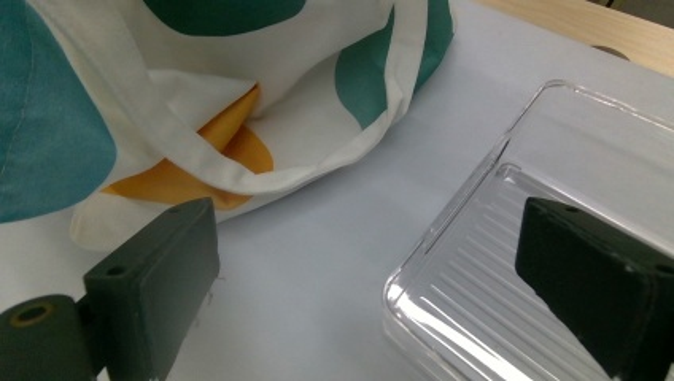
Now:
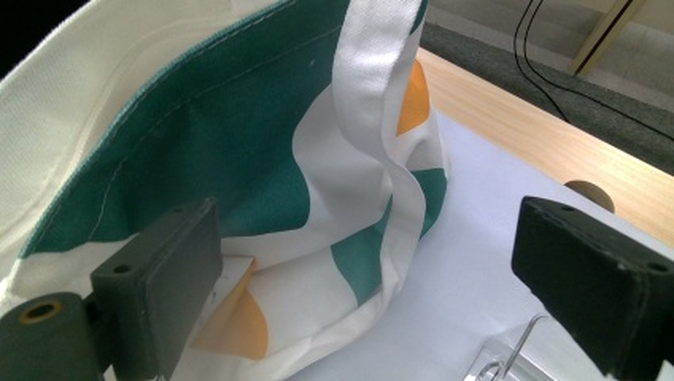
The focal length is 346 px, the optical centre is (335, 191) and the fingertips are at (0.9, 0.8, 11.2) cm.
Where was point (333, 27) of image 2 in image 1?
out of view
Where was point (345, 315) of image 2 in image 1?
[350, 139]
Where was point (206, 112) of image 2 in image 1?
out of view
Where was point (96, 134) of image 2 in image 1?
out of view
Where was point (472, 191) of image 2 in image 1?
[480, 50]
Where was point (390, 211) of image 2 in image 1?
[393, 23]
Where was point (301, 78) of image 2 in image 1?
out of view
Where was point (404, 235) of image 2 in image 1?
[408, 53]
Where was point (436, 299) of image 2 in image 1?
[443, 136]
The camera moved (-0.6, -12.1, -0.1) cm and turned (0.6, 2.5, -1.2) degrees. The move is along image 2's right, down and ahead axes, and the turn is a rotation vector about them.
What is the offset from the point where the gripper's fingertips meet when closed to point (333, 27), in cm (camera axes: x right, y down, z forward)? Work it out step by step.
In image 1: out of view, so can't triangulate
Depth ≈ 13.3 cm
Right of the camera = (x − centre x) × depth / focal length = (333 − 335) × 13.3 / 346 = -0.1 cm
Down from the camera = (y − centre y) × depth / focal length = (27 − 191) × 13.3 / 346 = -6.3 cm
From the fingertips = (right, down, depth) − fingertips = (-0.1, -6.3, 13.3) − (0.9, 0.8, 11.2) = (-1.0, -7.1, 2.1) cm
Between the fingers? no
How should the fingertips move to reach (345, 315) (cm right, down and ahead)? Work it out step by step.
In image 1: (350, 139)
Lens distortion: small
Corrected for the turn = (350, 139) rotated by (-0.6, -2.5, 1.2) degrees = (336, 143)
Parallax in y = 143 − 315 = -172 px
Pixels from centre = 143 − 191 = -48 px
Depth = (focal length × move down − pixels from centre × move ahead) / parallax = (346 × (-12.1) − (-48) × (-0.1)) / (-172) = (-4186.6 − 4.8) / (-172) = -4191.4 / (-172) = 24.4 cm
Right of the camera = (x − centre x) × depth / focal length = (345 − 335) × 24.4 / 346 = 0.7 cm
Down from the camera = (y − centre y) × depth / focal length = (315 − 191) × 24.4 / 346 = 8.7 cm
From the fingertips = (right, down, depth) − fingertips = (0.7, 8.7, 24.4) − (0.9, 0.8, 11.2) = (-0.2, 7.9, 13.2) cm
Between the fingers? no
